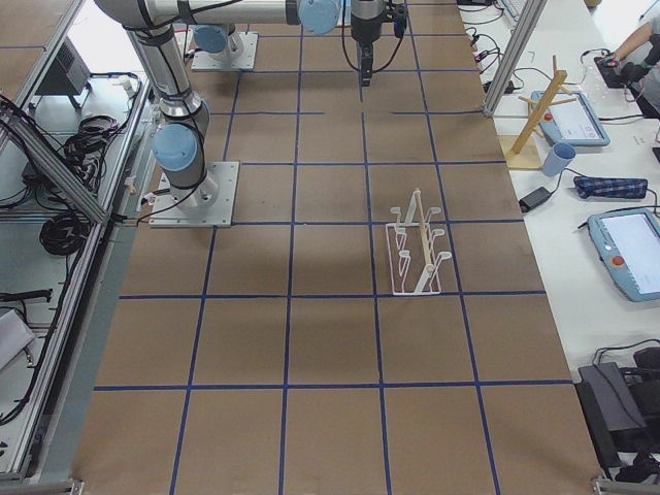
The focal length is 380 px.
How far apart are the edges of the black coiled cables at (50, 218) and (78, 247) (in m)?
0.240
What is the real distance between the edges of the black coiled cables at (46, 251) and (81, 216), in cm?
22.9
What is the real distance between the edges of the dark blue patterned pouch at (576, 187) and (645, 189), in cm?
22.9
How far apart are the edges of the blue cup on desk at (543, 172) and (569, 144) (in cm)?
12.1
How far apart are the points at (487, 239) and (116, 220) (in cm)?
195.6
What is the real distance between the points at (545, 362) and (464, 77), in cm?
110.8
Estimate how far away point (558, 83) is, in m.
1.138
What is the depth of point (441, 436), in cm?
88.9
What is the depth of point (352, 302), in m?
1.052
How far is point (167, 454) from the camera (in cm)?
87.3
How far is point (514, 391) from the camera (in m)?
0.932
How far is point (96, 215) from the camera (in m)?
1.944
